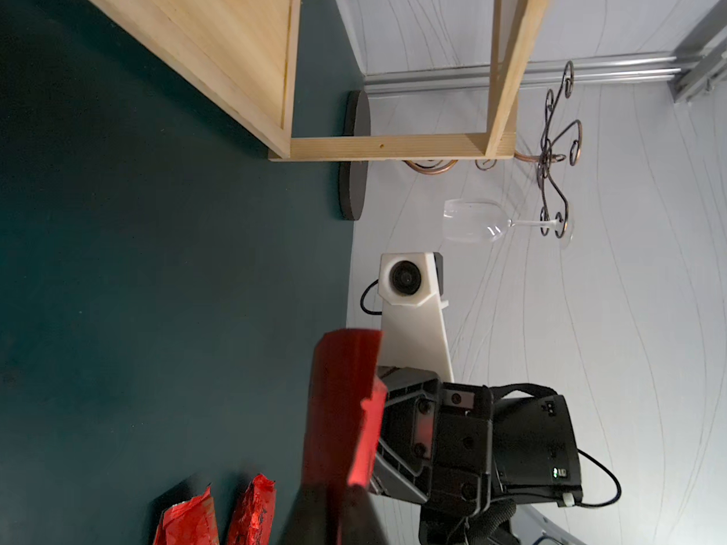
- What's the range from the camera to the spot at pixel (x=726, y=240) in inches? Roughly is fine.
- 27 in
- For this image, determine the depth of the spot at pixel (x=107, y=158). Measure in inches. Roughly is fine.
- 8 in
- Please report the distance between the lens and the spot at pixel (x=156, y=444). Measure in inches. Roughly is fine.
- 10 in
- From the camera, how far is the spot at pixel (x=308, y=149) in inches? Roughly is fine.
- 15 in
